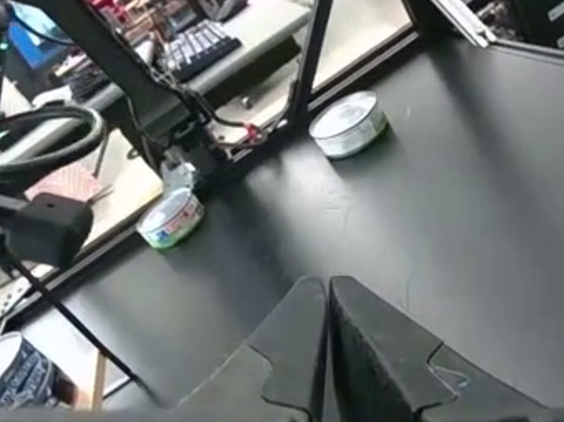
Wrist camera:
How far are pixel (513, 329) and pixel (87, 73) from each other, in cm? Leave out the unit.
=> 99.5
what is distance between pixel (248, 60) and pixel (380, 190)
I need it in cm. Leave out the unit.
=> 58.1
In this picture, how far from the camera is pixel (87, 73), in cm? Leave out the unit.
=> 108.5
Any idea how far pixel (400, 353) is from pixel (155, 7), in cm? Leave out the unit.
=> 442.4
What's the depth to pixel (400, 353), in cm? Leave out the unit.
=> 7.2
What's the range from the camera to pixel (155, 7), in cm? Leave out the unit.
=> 408.5
Identify whichever of pixel (248, 60) and pixel (380, 190) lies farther from the camera.
=> pixel (248, 60)
